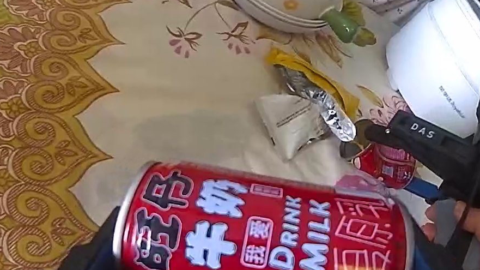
The breadth of the white packet at <292, 122> is about 5.8 cm.
The distance from the camera to the yellow wrapper at <311, 73> is 35.6 cm.
In the depth comparison of the red milk can at <262, 247> and the white packet at <292, 122>, the closer one is the red milk can.
The estimated depth of the crumpled foil wrapper at <328, 106> from the camera is 33.6 cm.
The white packet at <292, 122> and the crumpled foil wrapper at <328, 106> sit about 4.2 cm from each other.
